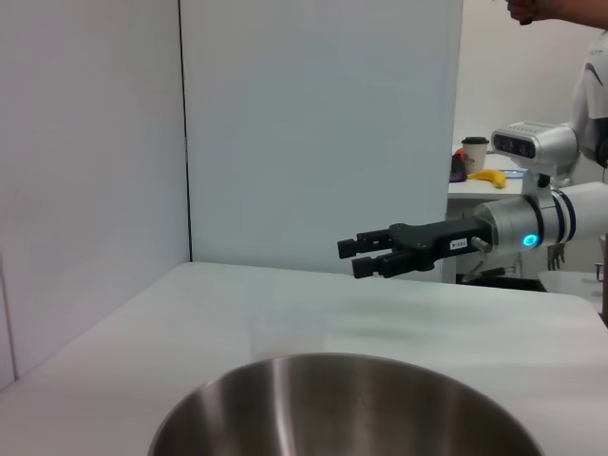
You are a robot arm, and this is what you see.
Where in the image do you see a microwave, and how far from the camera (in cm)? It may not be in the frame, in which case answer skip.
skip
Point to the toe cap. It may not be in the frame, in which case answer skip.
skip
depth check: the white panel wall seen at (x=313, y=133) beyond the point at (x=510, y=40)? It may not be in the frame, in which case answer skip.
no
